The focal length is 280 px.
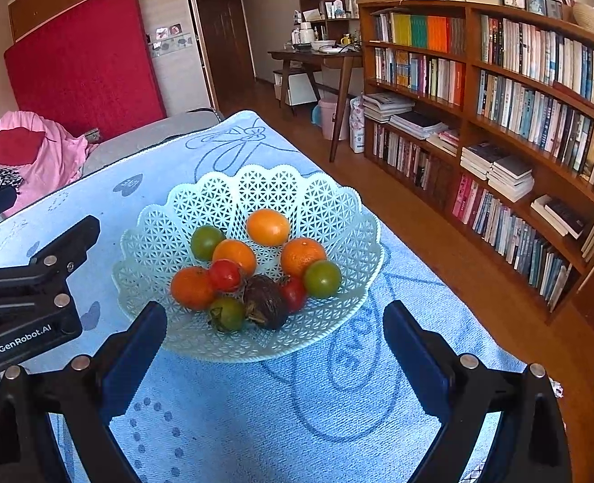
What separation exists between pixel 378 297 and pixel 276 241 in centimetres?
10.9

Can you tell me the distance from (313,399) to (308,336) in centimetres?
5.0

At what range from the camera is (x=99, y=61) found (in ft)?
6.246

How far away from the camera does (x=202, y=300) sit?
20.2 cm

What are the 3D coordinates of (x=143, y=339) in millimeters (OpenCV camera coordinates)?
(-54, 36, 84)

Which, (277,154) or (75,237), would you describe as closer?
(75,237)

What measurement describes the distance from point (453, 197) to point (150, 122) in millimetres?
2975

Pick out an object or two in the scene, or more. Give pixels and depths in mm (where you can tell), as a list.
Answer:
- red mattress (81,71): 1862 mm
- dark brown fruit (265,301): 189 mm
- pale blue lattice fruit basket (275,189): 298 mm
- wooden desk (320,58): 1510 mm
- blue towel-covered table (230,428): 154 mm
- tall bookshelf (523,112)

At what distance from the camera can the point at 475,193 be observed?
1155 millimetres

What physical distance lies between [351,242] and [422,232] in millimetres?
1226

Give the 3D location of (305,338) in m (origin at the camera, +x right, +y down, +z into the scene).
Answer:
(0.006, 0.055, 0.151)

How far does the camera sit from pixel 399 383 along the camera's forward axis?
168 millimetres

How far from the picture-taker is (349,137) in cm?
207.8

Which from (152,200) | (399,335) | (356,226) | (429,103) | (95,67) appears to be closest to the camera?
(399,335)

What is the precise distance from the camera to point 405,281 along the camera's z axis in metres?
0.237

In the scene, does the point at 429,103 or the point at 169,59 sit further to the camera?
the point at 169,59

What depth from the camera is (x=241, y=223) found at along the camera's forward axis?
30.0cm

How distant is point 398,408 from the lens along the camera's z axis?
154 mm
